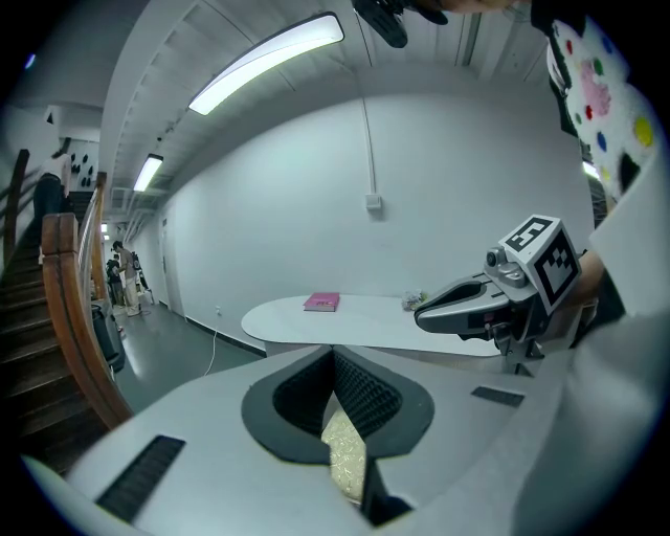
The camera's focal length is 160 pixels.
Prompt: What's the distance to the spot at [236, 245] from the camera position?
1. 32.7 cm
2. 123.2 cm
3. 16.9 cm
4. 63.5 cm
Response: 2.

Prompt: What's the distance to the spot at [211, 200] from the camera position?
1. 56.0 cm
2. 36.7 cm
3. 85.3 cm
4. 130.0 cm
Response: 4.

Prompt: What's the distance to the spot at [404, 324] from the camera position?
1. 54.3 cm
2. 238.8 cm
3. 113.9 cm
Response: 1.

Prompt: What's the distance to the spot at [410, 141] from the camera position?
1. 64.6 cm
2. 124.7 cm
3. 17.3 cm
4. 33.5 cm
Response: 1.

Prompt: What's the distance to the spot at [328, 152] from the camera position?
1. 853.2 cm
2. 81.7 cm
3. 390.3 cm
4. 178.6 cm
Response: 2.

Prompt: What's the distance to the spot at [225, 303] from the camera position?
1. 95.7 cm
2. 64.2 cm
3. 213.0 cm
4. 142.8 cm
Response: 4.

